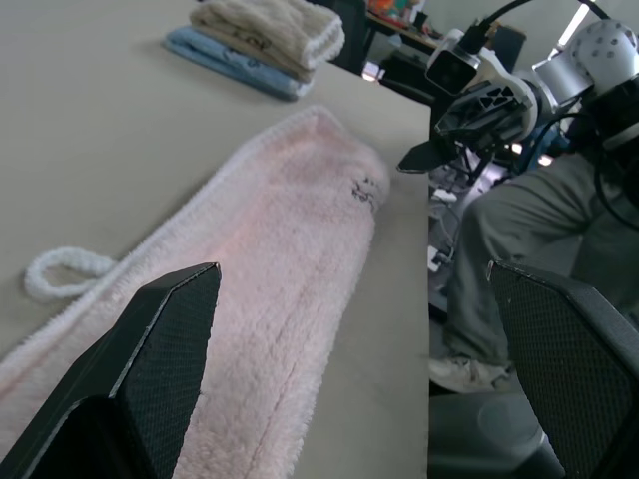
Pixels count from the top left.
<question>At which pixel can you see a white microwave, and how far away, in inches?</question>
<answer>White microwave not visible.</answer>
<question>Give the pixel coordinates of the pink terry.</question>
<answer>(300, 249)</answer>
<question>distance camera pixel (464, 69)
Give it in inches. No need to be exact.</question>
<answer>14 inches.</answer>
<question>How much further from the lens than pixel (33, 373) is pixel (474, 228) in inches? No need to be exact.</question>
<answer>34 inches.</answer>
